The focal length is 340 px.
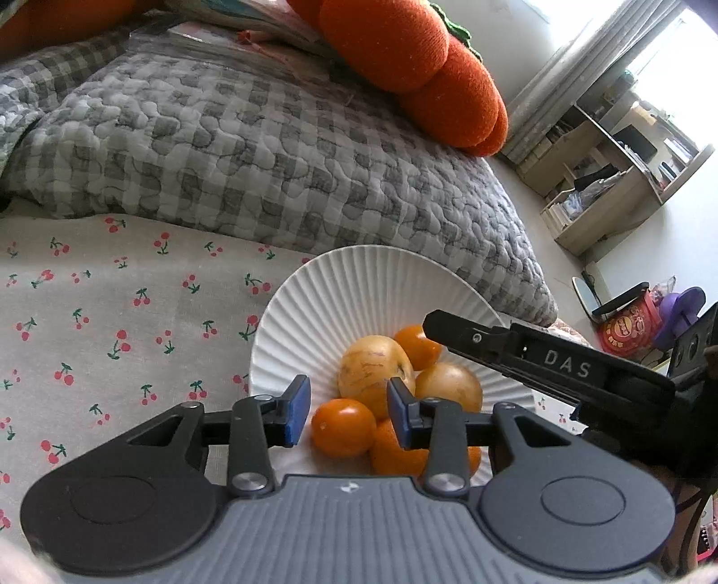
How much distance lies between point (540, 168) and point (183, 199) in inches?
93.72

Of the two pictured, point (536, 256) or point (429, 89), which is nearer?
point (429, 89)

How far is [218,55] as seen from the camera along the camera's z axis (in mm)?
244

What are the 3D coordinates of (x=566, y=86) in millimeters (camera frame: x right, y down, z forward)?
(1386, -1399, 1436)

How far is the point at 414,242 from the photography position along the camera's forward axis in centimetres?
27.2

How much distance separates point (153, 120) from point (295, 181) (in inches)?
4.55

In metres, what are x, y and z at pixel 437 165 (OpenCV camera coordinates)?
(0.088, -0.141, 0.305)

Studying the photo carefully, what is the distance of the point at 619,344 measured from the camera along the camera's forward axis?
3.959ft

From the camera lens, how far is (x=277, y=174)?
21.9 cm

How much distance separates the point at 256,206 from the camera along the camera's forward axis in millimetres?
224

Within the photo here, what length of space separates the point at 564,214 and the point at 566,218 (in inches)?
1.22

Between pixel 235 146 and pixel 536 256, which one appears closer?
pixel 235 146

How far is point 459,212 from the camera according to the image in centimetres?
29.0

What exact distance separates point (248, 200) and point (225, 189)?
0.061ft

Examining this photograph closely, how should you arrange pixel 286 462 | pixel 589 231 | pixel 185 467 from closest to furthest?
1. pixel 185 467
2. pixel 286 462
3. pixel 589 231

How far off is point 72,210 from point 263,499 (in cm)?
24.5

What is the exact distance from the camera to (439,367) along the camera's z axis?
212 millimetres

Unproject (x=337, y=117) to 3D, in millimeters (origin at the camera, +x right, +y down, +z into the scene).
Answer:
(-10, -173, 271)

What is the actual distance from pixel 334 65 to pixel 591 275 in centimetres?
199.3

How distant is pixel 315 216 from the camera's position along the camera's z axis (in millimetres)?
240

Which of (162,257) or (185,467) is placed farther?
(162,257)

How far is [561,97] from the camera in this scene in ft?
4.93

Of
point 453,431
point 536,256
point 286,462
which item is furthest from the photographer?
point 536,256
